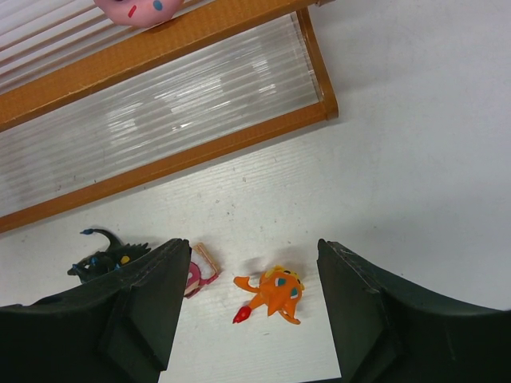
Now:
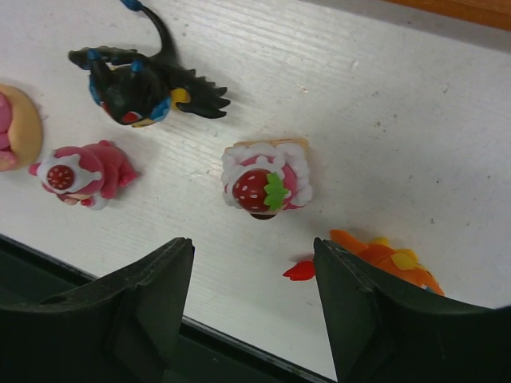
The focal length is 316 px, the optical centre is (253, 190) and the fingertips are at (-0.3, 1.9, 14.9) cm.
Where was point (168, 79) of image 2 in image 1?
[115, 256]
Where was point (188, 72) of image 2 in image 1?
[125, 246]
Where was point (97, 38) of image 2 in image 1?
[80, 256]
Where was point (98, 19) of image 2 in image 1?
[77, 247]
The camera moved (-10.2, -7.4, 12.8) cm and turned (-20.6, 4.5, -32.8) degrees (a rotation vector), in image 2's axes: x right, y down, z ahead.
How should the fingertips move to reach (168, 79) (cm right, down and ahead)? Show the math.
Match in image 1: (115, 256)
Lens distortion: small
Without the rotation = (115, 256) rotated by (20.6, -4.5, 32.8) degrees = (98, 48)
Disparity in x = 98 - 168 = -70 px
Pixels from centre = 98 - 253 = -155 px
Depth = (focal length * move right - pixels from centre * move ahead) / disparity = (316 * (-10.2) - (-155) * 12.8) / (-70) = (-3223.2 - (-1984)) / (-70) = -1239.2 / (-70) = 17.7 cm
Right of the camera ≈ -4.9 cm
Down from the camera ≈ -6.3 cm
Offset = (right, down, depth) - fingertips = (-4.9, -6.3, 17.7) - (-0.3, 1.9, 14.9) = (-4.6, -8.2, 2.8) cm
Between the fingers? no
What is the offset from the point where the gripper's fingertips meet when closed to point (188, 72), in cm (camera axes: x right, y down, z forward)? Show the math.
Match in image 1: (125, 246)
Lens distortion: small
Without the rotation = (125, 246) rotated by (20.6, -4.5, 32.8) degrees = (112, 44)
Disparity in x = 112 - 188 = -76 px
Pixels from centre = 112 - 253 = -141 px
Depth = (focal length * move right - pixels from centre * move ahead) / disparity = (316 * (-10.2) - (-141) * 12.8) / (-76) = (-3223.2 - (-1804.8)) / (-76) = -1418.4 / (-76) = 18.7 cm
Right of the camera = (x - centre x) * depth / focal length = (188 - 253) * 18.7 / 316 = -3.8 cm
Down from the camera = (y - centre y) * depth / focal length = (72 - 190) * 18.7 / 316 = -7.0 cm
Offset = (right, down, depth) - fingertips = (-3.8, -7.0, 18.7) - (-0.3, 1.9, 14.9) = (-3.5, -8.9, 3.8) cm
Between the fingers? no
